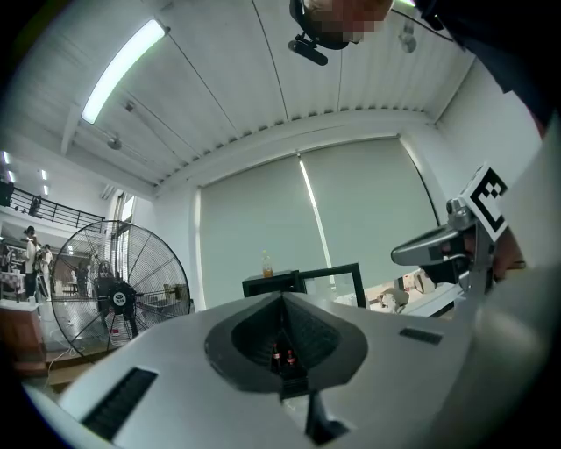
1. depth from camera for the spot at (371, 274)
1.33 metres
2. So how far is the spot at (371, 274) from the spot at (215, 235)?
2.18 metres
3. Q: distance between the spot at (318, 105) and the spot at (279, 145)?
0.81 metres
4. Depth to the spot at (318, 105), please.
1.43 metres
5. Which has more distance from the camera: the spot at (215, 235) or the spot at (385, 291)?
The spot at (215, 235)
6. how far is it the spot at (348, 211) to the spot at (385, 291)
1.16 metres
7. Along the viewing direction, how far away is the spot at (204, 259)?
1.86 metres
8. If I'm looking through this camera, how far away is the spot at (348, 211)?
1.53 metres
